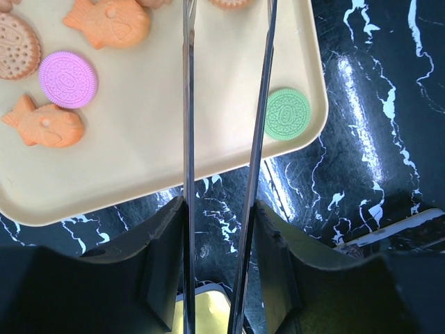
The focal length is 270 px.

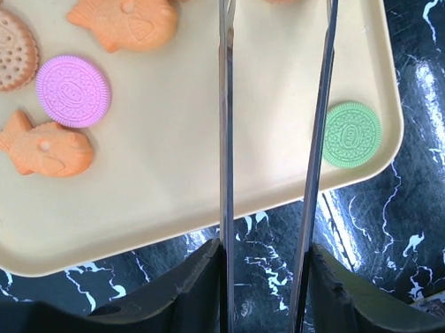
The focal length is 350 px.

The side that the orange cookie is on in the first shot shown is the left.
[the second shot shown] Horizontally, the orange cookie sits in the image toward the left.
